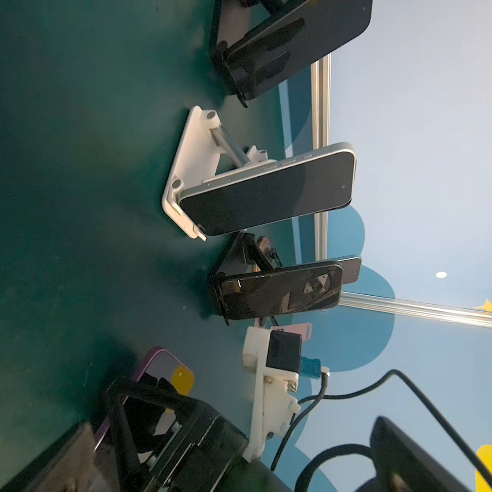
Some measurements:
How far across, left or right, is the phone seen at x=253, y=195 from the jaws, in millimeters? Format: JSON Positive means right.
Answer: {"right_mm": 21}
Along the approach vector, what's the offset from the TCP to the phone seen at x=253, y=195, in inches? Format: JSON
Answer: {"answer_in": 6.9}
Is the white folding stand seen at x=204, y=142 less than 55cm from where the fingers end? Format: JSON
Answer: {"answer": true}
